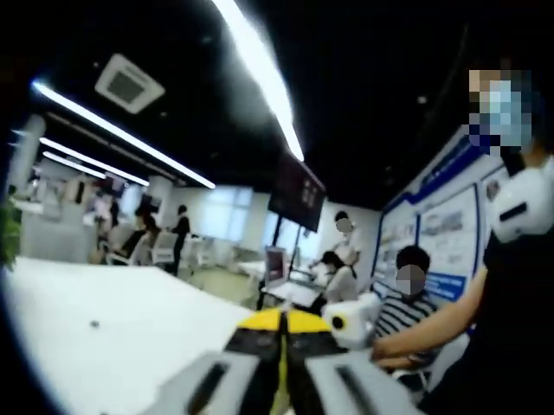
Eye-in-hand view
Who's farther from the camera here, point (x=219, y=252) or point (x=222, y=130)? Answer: point (x=219, y=252)
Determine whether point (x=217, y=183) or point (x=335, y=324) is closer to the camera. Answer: point (x=335, y=324)
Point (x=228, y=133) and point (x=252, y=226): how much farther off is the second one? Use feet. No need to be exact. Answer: 6 feet
